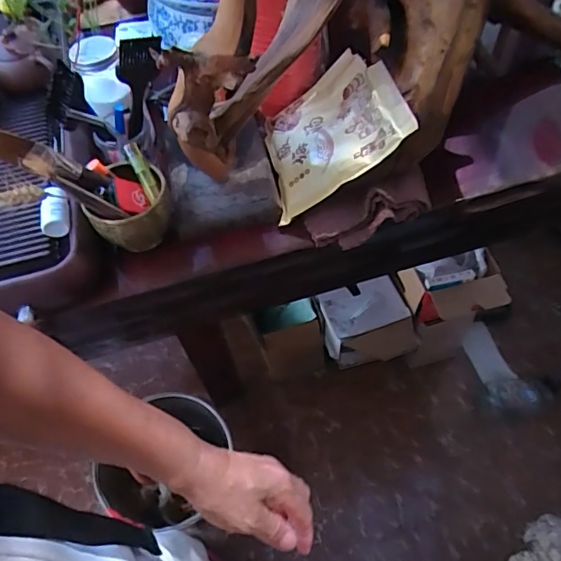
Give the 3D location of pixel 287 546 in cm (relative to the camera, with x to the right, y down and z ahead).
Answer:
(0.6, 21.2, 40.0)

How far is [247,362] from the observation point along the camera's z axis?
4.251 ft

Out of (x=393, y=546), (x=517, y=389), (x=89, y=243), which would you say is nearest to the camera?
(x=89, y=243)

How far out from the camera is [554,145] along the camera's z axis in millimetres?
1150

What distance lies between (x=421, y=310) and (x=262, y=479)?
27.22 inches

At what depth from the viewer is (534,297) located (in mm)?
1335

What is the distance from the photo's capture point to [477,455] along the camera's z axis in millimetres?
1136

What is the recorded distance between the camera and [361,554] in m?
1.007

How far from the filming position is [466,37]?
47.7 centimetres

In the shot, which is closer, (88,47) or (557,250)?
(88,47)

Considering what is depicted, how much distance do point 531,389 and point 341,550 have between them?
54.9cm

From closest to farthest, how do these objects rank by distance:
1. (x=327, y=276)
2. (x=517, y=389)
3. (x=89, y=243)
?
(x=89, y=243)
(x=327, y=276)
(x=517, y=389)

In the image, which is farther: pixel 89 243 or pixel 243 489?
pixel 89 243

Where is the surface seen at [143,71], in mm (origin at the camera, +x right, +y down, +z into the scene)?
(-143, -219, 522)

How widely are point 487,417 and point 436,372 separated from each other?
152 mm

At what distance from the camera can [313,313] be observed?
1073 mm

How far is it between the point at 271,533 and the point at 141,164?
37.2 cm

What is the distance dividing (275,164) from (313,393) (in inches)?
30.22

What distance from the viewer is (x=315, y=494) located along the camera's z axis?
3.553ft

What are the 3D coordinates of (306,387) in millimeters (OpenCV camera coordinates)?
(64, 265, 1241)

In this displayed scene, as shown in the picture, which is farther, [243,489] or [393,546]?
[393,546]

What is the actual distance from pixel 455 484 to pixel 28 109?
42.00 inches

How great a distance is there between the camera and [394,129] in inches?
19.40
